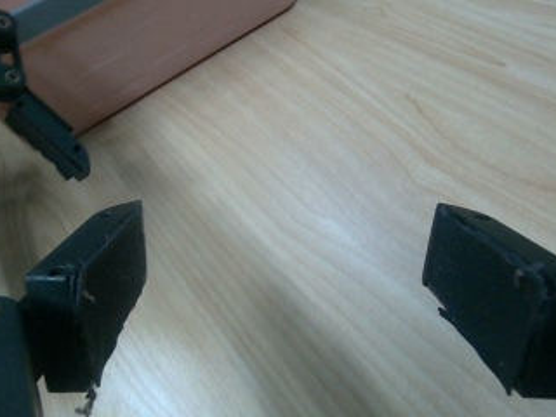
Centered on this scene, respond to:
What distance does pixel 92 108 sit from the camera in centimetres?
24.9

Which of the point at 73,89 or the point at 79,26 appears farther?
the point at 73,89

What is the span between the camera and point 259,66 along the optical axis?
27.3 cm

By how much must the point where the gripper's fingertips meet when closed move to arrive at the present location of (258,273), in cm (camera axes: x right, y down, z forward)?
(-1.0, 2.6, 7.3)

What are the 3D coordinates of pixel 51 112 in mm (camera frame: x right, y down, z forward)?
(-97, -42, 154)

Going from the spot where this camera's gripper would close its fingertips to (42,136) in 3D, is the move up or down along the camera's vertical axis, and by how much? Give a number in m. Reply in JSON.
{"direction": "up", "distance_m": 0.037}

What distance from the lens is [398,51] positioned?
0.862 ft

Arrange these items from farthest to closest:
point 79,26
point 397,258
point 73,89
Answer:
point 73,89, point 79,26, point 397,258

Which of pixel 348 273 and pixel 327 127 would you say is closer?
pixel 348 273

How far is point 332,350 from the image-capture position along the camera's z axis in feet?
0.535

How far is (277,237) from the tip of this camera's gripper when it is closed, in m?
0.083

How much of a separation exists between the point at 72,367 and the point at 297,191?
0.516 feet

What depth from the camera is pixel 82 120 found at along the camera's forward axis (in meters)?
0.250

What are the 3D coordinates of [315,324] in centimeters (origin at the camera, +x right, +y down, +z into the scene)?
(1.6, 5.1, 17.0)

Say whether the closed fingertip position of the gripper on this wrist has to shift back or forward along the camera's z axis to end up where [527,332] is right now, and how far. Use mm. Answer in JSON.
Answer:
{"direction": "back", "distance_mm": 43}

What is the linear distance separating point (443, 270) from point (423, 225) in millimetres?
102

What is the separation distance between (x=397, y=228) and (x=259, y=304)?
0.252ft

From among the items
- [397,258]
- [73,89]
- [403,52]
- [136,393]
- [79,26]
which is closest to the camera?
[136,393]

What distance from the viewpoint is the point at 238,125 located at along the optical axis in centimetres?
24.3

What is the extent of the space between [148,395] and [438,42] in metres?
0.274

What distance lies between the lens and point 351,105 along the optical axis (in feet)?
0.790

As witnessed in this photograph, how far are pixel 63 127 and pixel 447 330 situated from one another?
0.184 meters

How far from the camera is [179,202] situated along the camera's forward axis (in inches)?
8.49

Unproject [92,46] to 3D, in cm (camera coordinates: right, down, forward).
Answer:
(-11.3, -10.0, 22.2)

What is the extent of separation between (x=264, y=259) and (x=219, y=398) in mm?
66

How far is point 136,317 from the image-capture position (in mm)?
181

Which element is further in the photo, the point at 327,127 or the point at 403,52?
the point at 403,52
